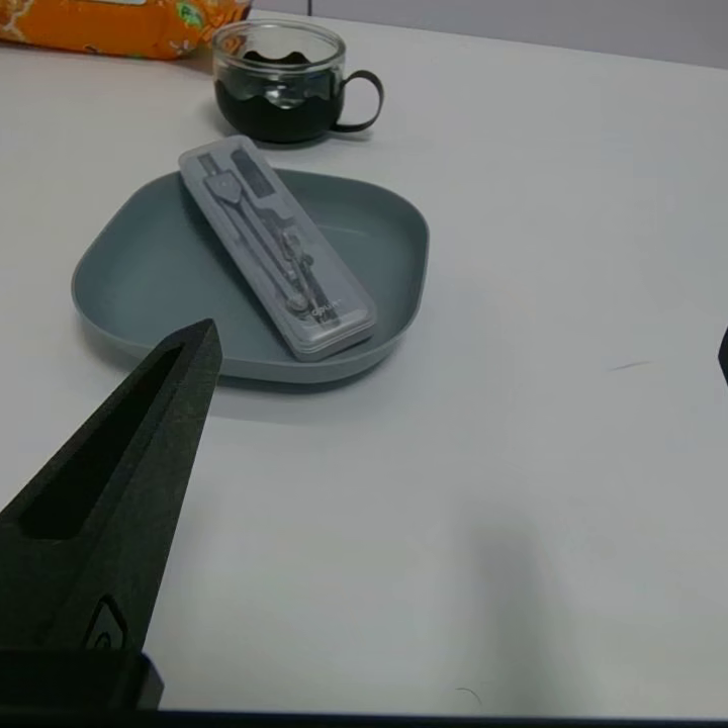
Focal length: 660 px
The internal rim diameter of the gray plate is 138 mm.
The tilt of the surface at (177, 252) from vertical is 84°.
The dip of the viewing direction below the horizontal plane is 44°.
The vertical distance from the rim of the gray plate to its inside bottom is 18 mm.
